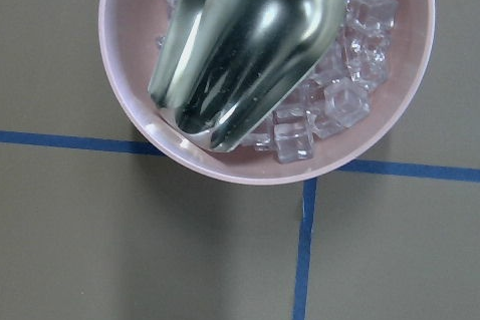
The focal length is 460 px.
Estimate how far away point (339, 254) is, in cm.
36.5
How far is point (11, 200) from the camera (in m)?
0.395
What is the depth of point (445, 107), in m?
0.358
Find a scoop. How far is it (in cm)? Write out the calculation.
Position in the image: (258, 15)
Endpoints: (177, 5), (314, 63)
Size in pixels = sqrt((314 - 177)^2 + (63 - 5)^2) = 149 px
True size: about 9.3 cm
Distance from the camera = focal length * true size / size in pixels = 460 * 9.3 / 149 = 28.7 cm
